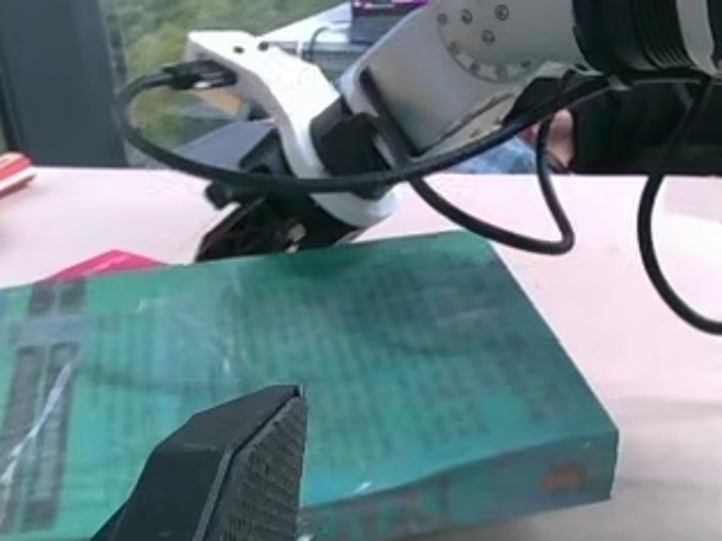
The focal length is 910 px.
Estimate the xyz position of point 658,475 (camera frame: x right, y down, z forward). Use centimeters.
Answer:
(11.7, 8.1, 34.3)

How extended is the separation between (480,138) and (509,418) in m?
0.122

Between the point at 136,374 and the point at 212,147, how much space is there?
127 millimetres

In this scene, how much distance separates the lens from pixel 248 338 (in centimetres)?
35.5

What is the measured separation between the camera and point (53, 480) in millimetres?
288

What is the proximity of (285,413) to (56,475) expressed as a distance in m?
0.219

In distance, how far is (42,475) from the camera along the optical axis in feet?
0.950

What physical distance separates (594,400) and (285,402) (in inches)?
8.86

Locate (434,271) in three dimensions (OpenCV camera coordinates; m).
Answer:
(0.032, 0.001, 0.389)

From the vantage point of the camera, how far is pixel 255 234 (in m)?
0.429

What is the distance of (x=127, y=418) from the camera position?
0.315 m

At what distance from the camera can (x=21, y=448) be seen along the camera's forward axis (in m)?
0.304

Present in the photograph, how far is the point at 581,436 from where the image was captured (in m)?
0.289

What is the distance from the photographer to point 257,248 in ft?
1.410

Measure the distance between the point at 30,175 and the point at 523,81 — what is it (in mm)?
518

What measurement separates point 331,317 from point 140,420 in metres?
0.088

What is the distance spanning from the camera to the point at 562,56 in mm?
333

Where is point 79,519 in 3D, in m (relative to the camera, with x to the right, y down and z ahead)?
(-0.083, 0.074, 0.272)
